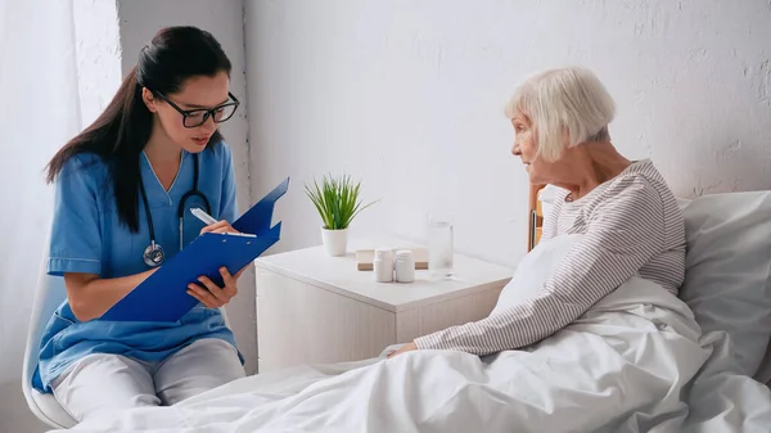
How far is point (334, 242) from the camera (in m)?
2.383
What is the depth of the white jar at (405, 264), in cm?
210.7
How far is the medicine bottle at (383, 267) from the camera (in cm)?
211.5
